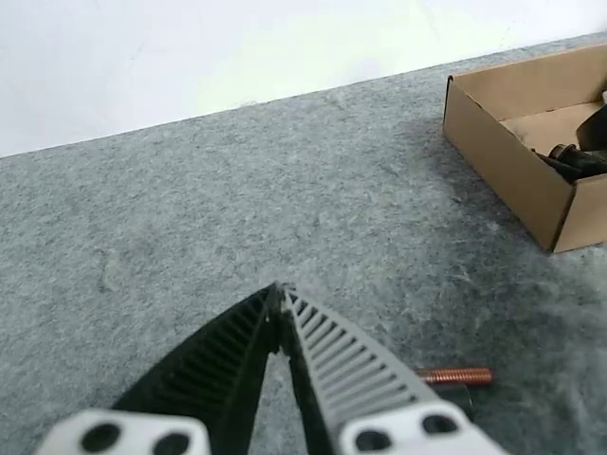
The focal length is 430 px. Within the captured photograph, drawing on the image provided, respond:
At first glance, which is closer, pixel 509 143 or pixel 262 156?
pixel 509 143

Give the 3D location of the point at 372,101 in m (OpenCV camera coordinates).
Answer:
(0.067, -0.123, 0.416)

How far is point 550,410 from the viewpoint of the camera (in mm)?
186

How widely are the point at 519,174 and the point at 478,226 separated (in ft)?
0.128

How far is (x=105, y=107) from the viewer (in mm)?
419

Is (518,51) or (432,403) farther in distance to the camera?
(518,51)

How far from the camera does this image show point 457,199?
296 mm

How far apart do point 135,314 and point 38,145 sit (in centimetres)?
27.2

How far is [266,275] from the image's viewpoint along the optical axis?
267 millimetres

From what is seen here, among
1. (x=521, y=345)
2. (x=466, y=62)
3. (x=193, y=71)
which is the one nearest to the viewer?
(x=521, y=345)

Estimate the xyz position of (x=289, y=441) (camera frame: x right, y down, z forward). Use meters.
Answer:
(-0.006, 0.095, 0.191)

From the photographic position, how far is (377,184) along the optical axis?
1.050ft

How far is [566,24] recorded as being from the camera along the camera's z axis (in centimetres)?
45.6

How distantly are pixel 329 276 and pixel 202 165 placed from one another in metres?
0.174

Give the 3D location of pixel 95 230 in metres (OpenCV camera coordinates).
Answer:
(-0.156, 0.002, 0.322)

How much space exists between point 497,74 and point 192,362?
1.068ft

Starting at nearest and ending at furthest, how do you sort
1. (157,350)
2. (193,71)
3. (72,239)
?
(157,350) → (72,239) → (193,71)

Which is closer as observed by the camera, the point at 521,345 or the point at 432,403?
the point at 432,403

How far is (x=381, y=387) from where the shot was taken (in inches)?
3.43

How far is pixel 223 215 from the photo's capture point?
0.316 meters

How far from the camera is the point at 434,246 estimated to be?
266 mm

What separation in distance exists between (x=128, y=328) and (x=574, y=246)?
26.3 cm

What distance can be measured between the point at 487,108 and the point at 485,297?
18.2 centimetres
